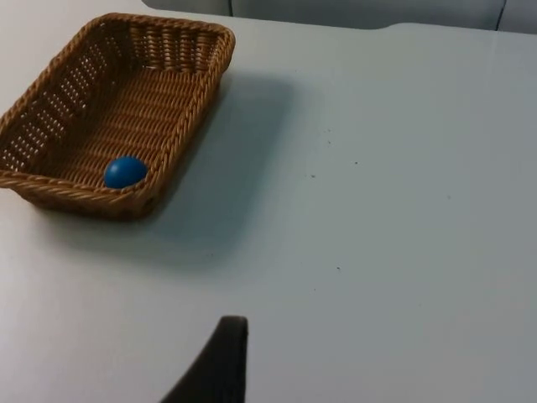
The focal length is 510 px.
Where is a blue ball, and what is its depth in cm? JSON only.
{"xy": [126, 171], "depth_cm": 48.9}
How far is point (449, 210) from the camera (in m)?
0.48
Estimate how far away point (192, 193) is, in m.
0.51
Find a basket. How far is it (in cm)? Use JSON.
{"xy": [129, 88], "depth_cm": 63.1}
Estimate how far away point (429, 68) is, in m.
0.64
